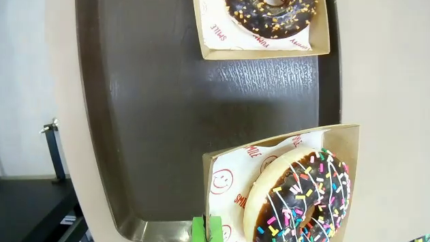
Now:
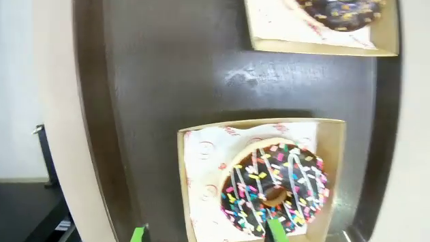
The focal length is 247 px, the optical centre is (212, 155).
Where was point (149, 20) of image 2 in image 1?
[132, 39]
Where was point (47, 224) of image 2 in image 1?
[53, 217]
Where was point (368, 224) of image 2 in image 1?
hidden
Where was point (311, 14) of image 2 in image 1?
[249, 28]
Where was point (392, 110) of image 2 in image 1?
[332, 101]
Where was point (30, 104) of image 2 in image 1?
[38, 105]
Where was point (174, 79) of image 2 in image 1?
[151, 83]
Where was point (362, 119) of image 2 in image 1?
[307, 110]
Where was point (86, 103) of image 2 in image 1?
[87, 102]
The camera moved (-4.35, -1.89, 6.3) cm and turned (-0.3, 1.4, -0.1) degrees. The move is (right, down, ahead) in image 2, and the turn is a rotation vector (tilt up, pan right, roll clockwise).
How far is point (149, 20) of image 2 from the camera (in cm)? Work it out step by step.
In image 1: (132, 39)
Lens distortion: too large to triangulate
Depth ≈ 18.3 cm
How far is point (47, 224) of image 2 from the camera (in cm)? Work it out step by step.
In image 1: (53, 217)
Lens distortion: too large to triangulate
Depth ≈ 83.2 cm
